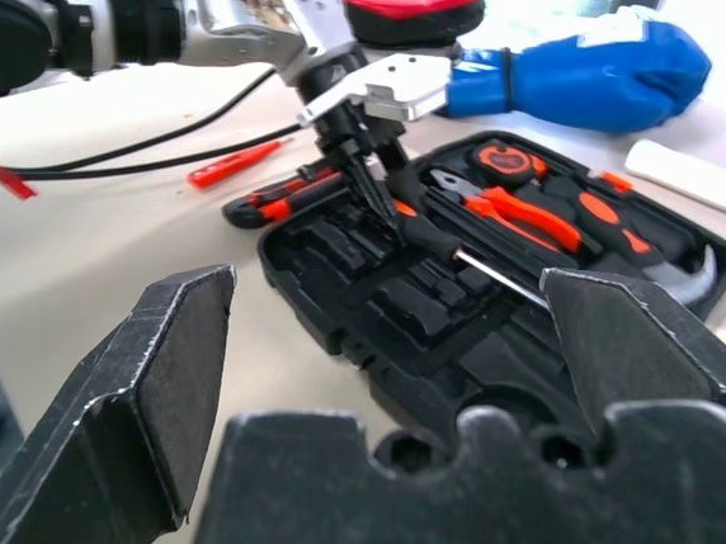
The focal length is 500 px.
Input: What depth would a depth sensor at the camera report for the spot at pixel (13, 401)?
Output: It's about 10.0 in away.
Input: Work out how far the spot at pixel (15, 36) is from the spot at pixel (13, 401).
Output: 7.0 in or so.
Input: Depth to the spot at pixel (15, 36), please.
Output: 8.8 in from the camera.
